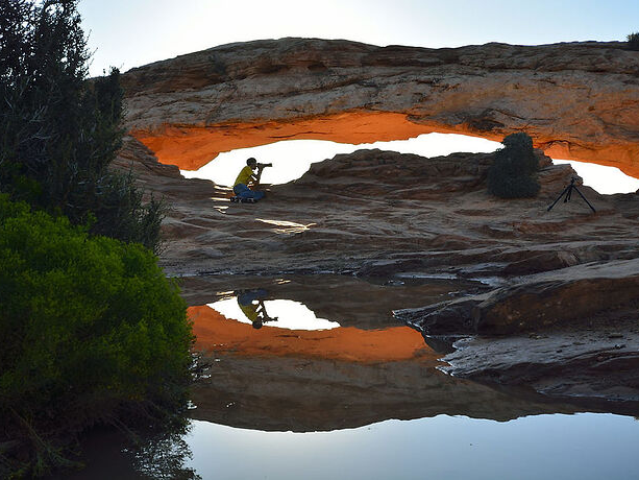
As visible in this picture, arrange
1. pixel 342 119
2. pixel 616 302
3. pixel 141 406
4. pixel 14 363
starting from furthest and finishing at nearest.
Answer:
pixel 342 119
pixel 616 302
pixel 141 406
pixel 14 363

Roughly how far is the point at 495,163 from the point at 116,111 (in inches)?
996

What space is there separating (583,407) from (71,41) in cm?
672

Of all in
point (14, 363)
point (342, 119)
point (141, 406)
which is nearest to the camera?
point (14, 363)

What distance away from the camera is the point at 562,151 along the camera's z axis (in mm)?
31155

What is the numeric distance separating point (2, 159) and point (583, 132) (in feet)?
92.7

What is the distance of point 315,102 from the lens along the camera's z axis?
98.9 ft

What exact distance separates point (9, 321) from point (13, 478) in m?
1.06

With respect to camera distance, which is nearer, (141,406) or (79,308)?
(79,308)

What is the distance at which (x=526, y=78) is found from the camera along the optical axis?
96.2 ft

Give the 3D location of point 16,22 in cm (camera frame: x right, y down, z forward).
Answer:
(-328, -235, 672)

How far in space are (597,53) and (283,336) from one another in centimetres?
2631

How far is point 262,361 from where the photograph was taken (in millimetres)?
7938

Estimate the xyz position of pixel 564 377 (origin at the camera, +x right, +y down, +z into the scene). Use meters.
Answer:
(2.53, 1.42, 6.56)

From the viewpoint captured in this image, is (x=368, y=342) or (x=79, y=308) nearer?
(x=79, y=308)

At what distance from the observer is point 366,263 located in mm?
19008

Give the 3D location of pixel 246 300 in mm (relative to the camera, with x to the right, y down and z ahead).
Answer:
(-1578, 1295, 13560)

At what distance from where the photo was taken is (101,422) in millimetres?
5192

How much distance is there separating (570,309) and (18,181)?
685 cm

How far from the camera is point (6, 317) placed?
14.3ft

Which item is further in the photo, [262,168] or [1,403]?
[262,168]

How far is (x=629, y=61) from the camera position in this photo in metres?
29.1

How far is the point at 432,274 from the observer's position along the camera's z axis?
1735 cm
